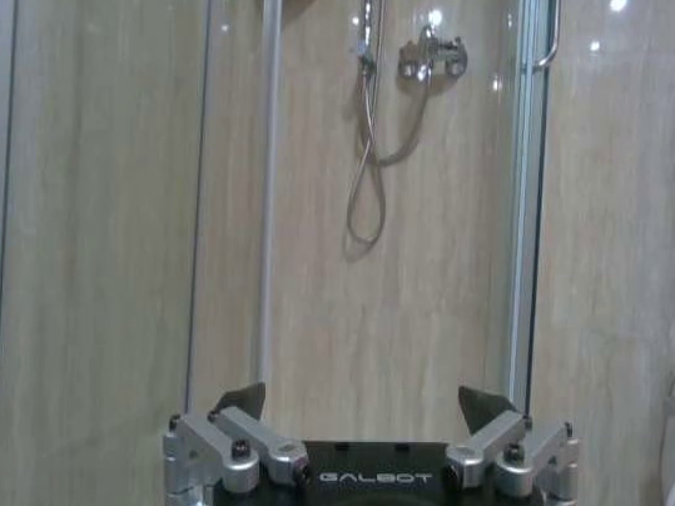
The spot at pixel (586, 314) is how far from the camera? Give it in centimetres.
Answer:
Its depth is about 109.0 centimetres.
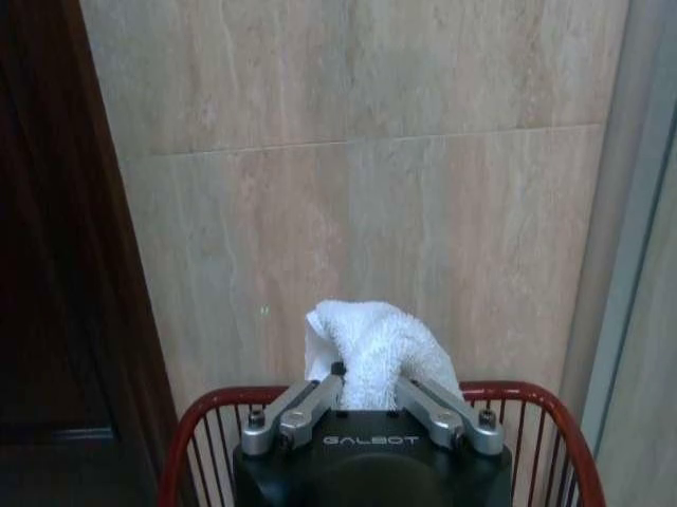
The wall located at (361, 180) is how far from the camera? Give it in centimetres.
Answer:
Its depth is about 34.8 centimetres.
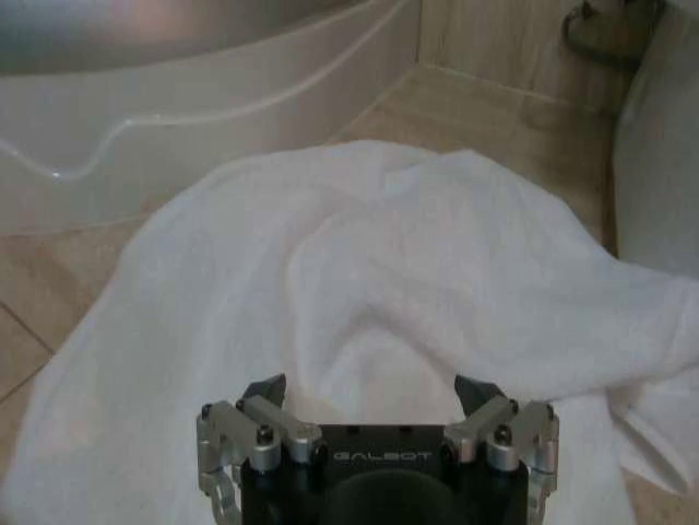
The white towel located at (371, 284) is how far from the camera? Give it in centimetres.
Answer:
Its depth is about 30.8 centimetres.
